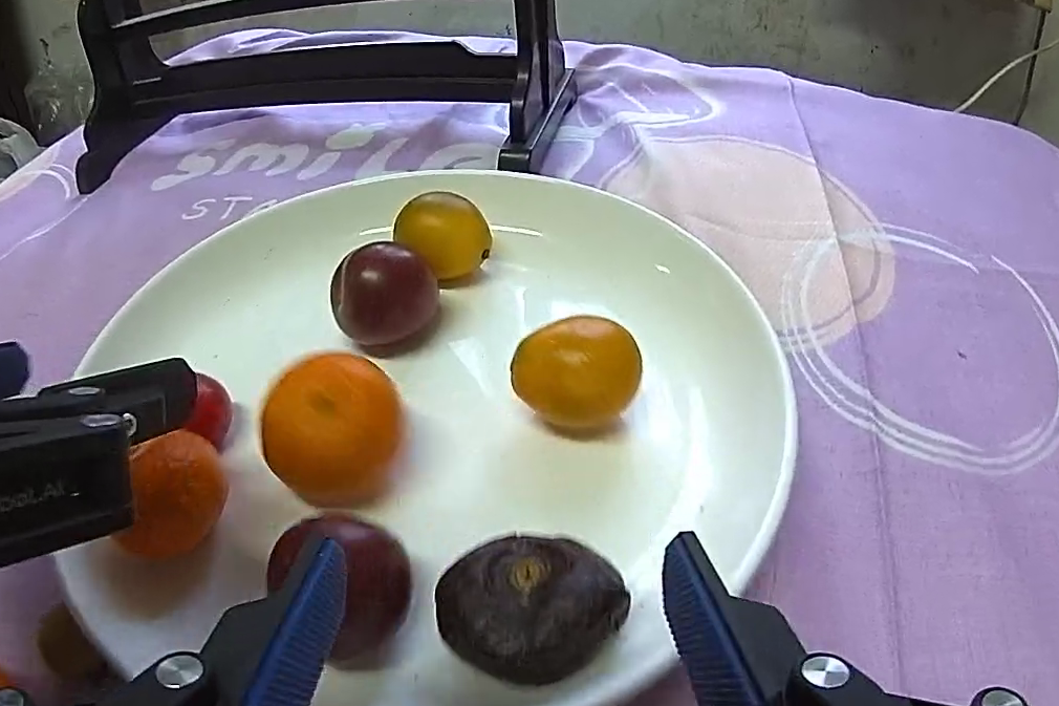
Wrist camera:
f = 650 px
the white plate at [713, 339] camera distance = 22.3 cm
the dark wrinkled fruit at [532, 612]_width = 4.0 cm
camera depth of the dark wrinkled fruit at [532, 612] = 14.3 cm
